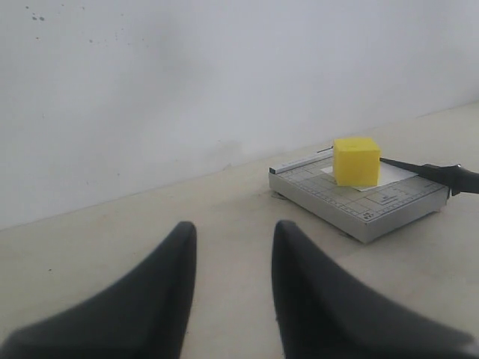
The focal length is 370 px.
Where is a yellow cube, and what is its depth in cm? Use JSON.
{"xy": [356, 155], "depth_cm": 56.8}
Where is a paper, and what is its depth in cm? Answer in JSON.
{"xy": [390, 173], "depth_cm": 61.8}
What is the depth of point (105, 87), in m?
0.612
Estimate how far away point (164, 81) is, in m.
0.654
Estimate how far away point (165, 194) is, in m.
0.703
